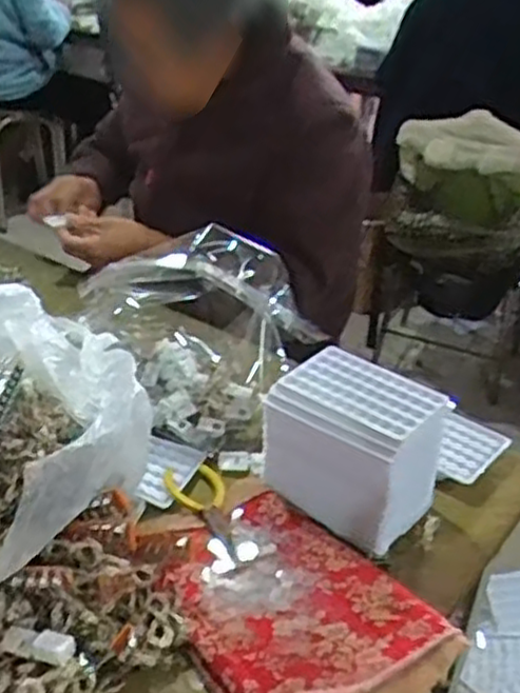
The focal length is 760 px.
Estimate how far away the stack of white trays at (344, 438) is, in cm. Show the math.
Edges: (262, 416), (434, 490)
Actual size ≈ 16.5 cm
Apparent size = sqrt((434 - 262)^2 + (490 - 416)^2) = 187 px
Depth = focal length * actual size / apparent size = 760 * 16.5 / 187 = 67.1 cm
